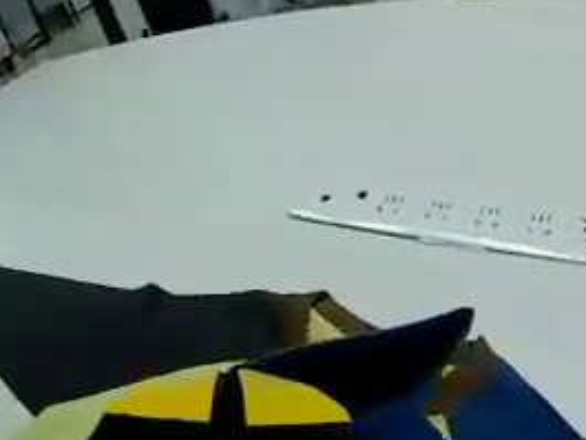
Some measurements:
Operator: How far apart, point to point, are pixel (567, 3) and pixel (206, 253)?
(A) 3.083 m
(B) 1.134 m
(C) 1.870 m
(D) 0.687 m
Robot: (D) 0.687 m
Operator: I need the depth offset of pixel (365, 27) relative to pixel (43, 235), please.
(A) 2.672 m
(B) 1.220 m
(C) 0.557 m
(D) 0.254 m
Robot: (D) 0.254 m
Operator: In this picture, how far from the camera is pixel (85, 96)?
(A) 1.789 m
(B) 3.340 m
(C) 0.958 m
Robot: (C) 0.958 m
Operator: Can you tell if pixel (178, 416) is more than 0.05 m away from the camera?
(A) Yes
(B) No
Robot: (A) Yes
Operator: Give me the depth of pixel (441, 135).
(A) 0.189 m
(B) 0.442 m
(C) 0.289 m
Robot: (B) 0.442 m
